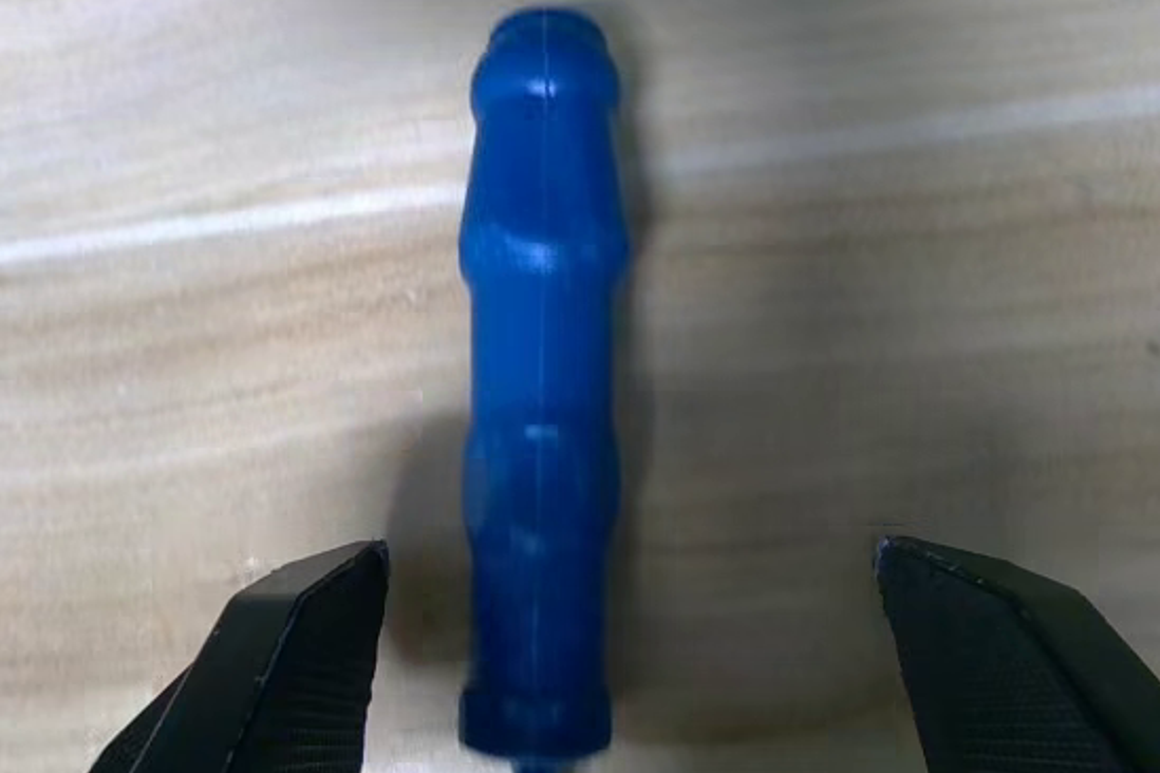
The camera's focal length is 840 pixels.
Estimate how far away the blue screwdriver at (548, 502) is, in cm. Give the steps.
Real size: about 1.8 cm
Opposite edges: (463, 502), (615, 502)
Size in pixels = 615 - 463 = 152 px
Depth = focal length * real size / size in pixels = 840 * 1.8 / 152 = 9.9 cm
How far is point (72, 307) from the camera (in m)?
0.120
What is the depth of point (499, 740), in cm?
9.4
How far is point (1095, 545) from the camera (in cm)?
10.3
